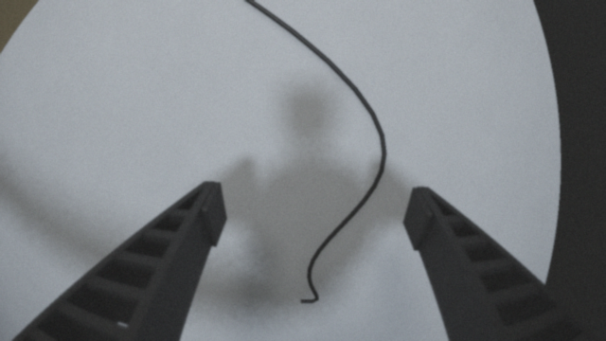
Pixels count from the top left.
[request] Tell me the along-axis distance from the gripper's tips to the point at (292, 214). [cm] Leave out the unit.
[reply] 5.7
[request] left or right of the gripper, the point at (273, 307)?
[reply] left
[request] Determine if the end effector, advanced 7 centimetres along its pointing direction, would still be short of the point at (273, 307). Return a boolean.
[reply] False
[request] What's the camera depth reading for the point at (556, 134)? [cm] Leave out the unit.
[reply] 16.1
